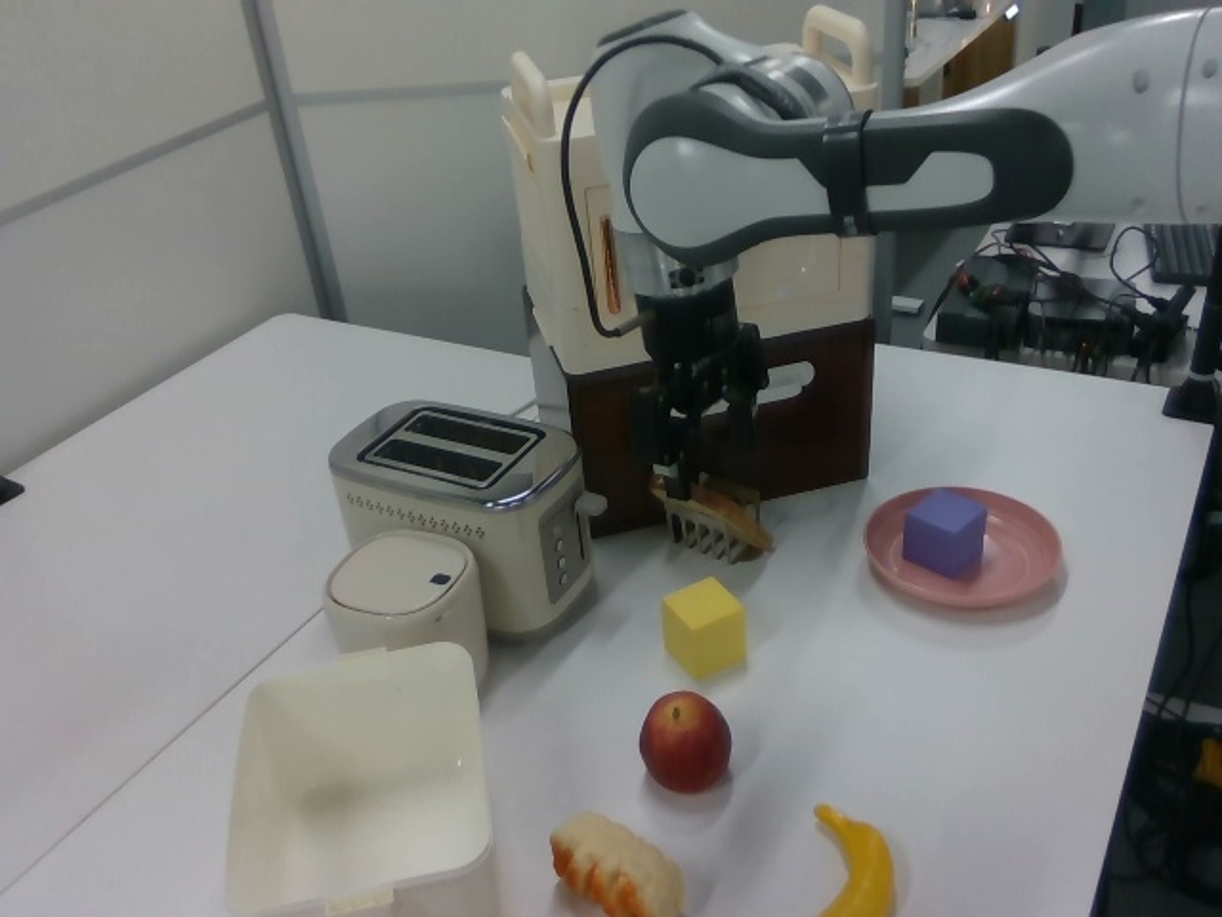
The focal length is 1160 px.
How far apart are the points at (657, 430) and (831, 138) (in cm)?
28.6
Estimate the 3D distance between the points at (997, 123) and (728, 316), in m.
0.291
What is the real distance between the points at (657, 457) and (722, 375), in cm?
8.8
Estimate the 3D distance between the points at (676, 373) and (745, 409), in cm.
10.4
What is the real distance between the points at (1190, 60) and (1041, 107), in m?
0.073
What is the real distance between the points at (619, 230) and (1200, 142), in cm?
37.8
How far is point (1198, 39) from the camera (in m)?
0.576
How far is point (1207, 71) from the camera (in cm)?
56.8
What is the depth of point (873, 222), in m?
0.643
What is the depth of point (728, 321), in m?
0.855
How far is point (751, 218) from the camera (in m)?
0.669
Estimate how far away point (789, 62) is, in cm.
73.8
